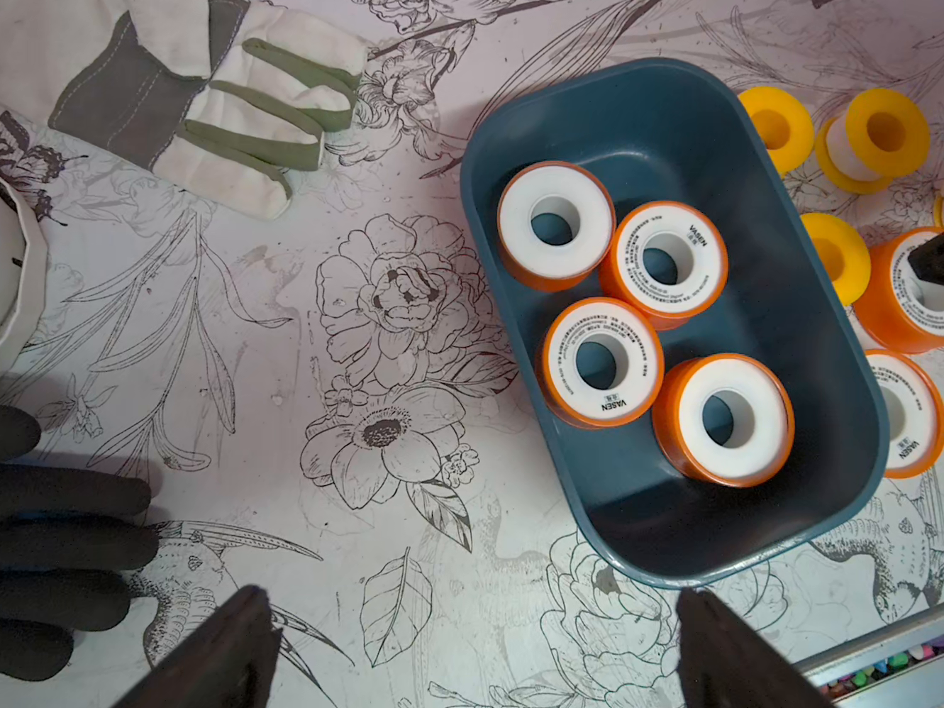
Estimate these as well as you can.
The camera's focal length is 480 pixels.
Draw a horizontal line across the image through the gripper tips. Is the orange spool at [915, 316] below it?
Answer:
No
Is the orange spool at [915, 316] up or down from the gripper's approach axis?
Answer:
down
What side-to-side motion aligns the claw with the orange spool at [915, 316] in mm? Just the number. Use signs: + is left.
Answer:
-266
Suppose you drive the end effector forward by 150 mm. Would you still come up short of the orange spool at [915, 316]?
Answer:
Yes
